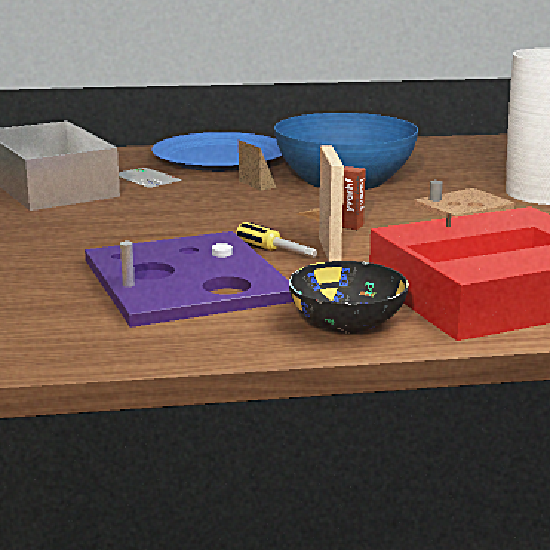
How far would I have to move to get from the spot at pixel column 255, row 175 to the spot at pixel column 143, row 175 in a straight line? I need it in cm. About 16.4cm.
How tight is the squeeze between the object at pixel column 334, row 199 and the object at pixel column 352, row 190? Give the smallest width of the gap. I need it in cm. About 4.0cm.
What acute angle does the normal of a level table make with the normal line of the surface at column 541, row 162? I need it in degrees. About 88°.
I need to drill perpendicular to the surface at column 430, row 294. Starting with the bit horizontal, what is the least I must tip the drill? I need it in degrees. About 0°.
